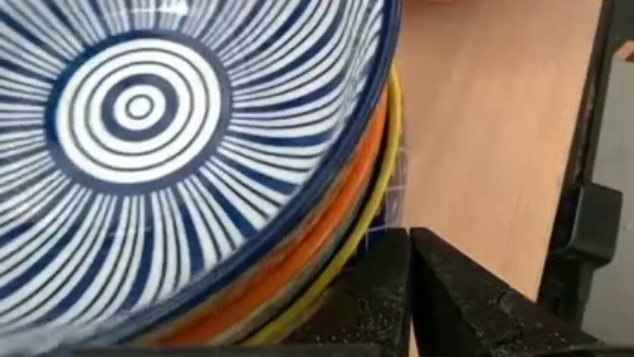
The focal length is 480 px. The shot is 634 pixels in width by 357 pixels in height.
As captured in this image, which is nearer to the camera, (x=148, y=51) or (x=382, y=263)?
(x=382, y=263)

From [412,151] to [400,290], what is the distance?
0.137 m

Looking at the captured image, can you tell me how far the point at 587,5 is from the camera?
21.8 cm

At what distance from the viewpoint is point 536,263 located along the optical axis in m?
0.182

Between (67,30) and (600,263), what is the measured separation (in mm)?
297

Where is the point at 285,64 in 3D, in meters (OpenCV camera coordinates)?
(-0.009, -0.034, 0.147)

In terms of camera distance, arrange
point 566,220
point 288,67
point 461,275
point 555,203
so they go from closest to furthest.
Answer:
point 461,275 → point 288,67 → point 555,203 → point 566,220

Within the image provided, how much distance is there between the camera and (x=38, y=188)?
0.155 meters

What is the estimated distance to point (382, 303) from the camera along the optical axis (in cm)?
6.9

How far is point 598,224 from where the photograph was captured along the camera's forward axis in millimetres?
275

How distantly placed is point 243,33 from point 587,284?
25.4 centimetres

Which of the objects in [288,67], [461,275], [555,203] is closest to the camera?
[461,275]

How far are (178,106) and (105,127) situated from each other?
2.4 centimetres

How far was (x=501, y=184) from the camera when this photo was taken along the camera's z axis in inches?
7.65

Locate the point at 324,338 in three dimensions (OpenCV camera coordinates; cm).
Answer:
(0.1, 2.0, 6.1)

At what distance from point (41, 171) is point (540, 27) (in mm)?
211

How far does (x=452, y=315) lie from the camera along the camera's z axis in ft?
0.224

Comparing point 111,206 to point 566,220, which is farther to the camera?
point 566,220

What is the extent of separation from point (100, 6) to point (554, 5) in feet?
0.642

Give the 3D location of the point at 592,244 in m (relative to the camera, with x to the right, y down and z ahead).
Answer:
(0.163, 0.039, 0.272)

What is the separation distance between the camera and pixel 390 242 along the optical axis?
0.095 metres

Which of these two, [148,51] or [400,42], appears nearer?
[148,51]

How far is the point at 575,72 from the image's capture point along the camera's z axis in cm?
20.7
